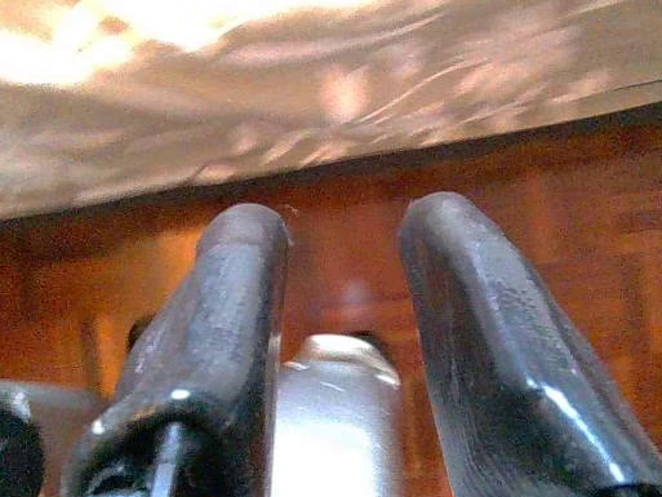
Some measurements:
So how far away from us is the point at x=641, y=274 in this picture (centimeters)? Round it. 69 cm
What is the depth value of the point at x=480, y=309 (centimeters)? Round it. 6 cm
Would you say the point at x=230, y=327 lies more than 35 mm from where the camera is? yep
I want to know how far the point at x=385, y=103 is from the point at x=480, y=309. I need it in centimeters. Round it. 37 cm
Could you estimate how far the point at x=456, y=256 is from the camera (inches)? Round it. 3 in
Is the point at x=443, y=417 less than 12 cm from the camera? yep
